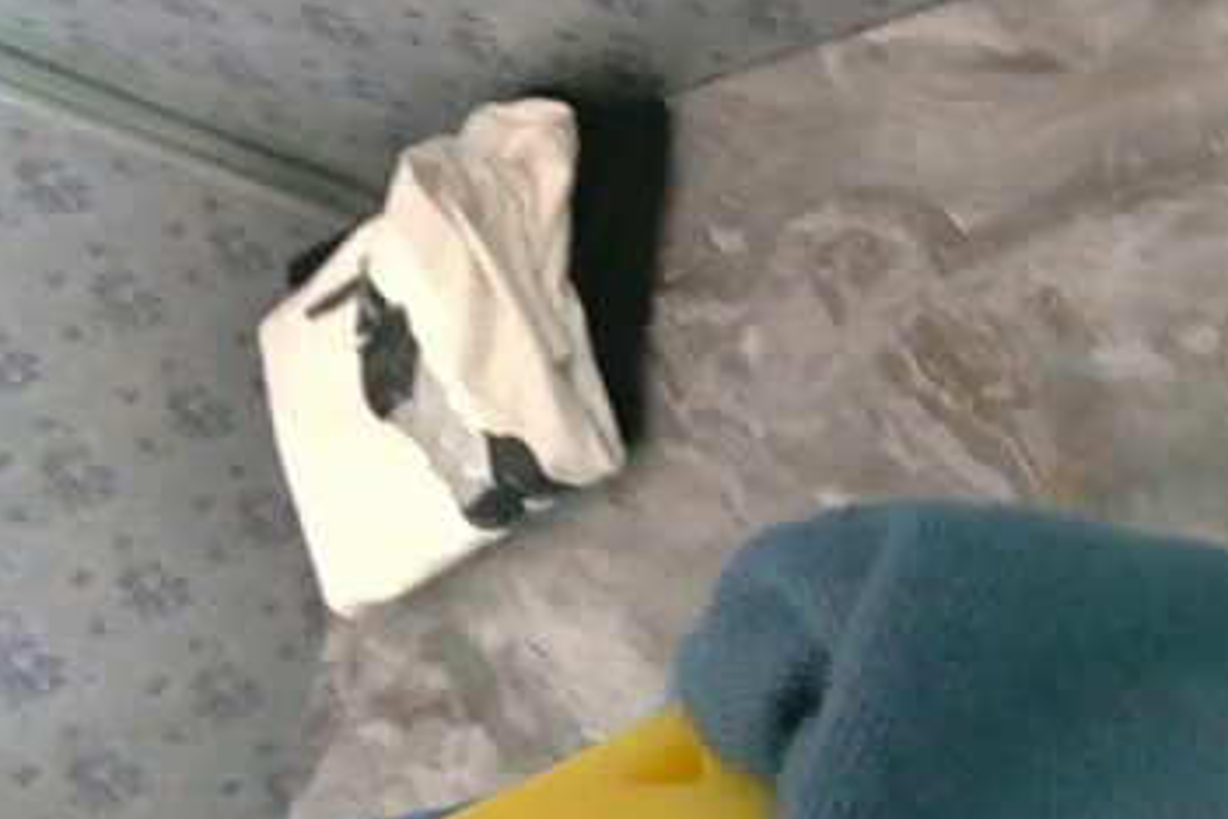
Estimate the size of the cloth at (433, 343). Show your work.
True span: about 21.7 cm
Edge pixels: (406, 156), (464, 551)
Span in pixels = sqrt((464 - 406)^2 + (551 - 156)^2) = 399 px
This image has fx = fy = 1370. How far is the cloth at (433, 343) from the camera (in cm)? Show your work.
Depth = focal length * true span / span in pixels = 1370 * 21.7 / 399 = 74.5 cm
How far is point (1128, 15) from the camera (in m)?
0.61
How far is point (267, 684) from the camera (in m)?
0.92
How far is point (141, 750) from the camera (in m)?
0.85
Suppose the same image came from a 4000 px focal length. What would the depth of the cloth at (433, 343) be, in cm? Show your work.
Depth = focal length * true span / span in pixels = 4000 * 21.7 / 399 = 217.5 cm
